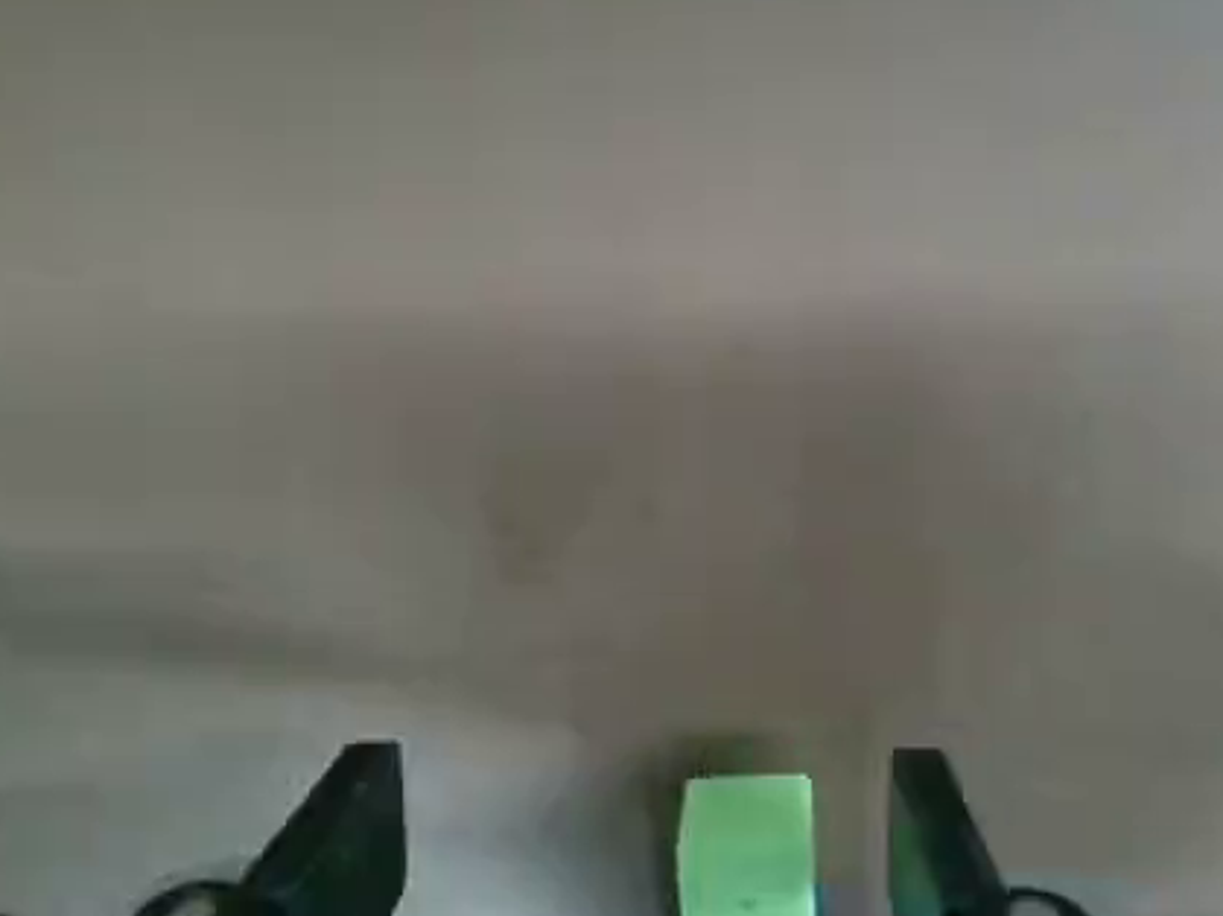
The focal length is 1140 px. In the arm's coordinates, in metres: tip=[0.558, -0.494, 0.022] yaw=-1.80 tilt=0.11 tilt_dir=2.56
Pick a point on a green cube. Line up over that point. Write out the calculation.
Green cube: pixel (742, 864)
Going straight down, the gripper lands at: (665, 719)
Offset right in the image ≈ 0.012 m
Offset up in the image ≈ -0.009 m
Image right, in the arm's axes = (cos(yaw), sin(yaw)) = (cos(-1.80), sin(-1.80)) = (-0.227, -0.974)
Image up, in the arm's axes = (-sin(yaw), cos(yaw)) = (0.974, -0.227)
Move = offset right * image right + offset up * image up = 0.012 * (-0.227, -0.974) + (-0.009) * (0.974, -0.227) = (-0.011, -0.010) m
New position = tip + move = (0.558, -0.494) + (-0.011, -0.010) = (0.547, -0.504) m
Distance to move = sqrt((-0.011)^2 + (-0.010)^2) = 0.015 m
Lined up to begin with (within 0.02 m)? 0.015 < 0.02, so yes
